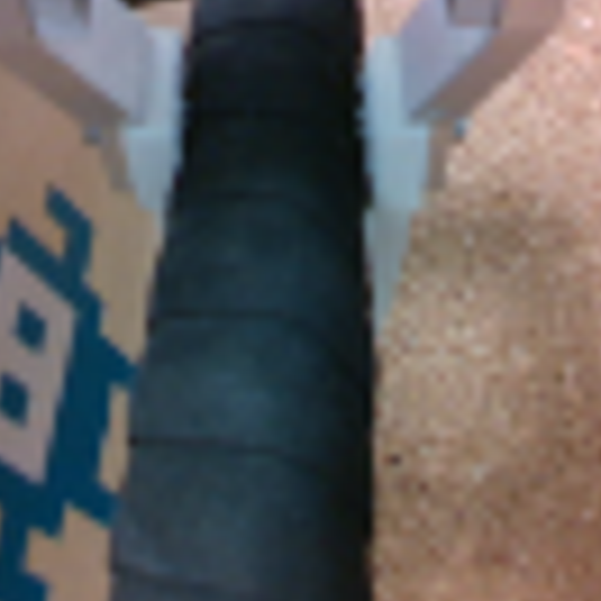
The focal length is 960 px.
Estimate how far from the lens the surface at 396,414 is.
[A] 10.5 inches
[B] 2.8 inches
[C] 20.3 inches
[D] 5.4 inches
[A]

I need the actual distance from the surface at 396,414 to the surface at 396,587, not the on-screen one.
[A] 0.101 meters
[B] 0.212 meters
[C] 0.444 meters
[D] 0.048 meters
[D]

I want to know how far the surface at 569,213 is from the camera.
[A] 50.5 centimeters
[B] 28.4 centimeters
[B]

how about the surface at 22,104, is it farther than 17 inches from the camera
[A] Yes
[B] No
[B]

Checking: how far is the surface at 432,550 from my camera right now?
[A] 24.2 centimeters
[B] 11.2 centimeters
[A]

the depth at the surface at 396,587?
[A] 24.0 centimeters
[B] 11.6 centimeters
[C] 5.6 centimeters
[A]

